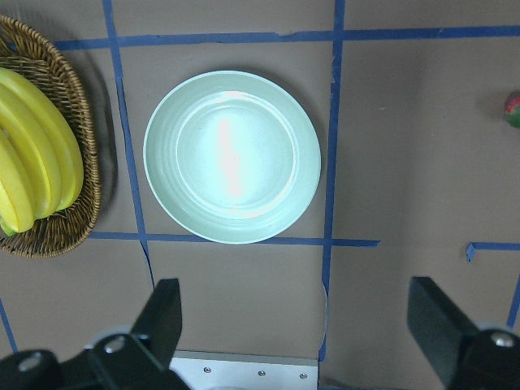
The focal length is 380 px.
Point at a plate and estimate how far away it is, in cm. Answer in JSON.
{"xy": [231, 148], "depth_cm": 42.9}
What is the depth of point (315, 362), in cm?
53.6
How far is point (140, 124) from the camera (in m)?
0.436
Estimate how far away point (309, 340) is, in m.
0.529
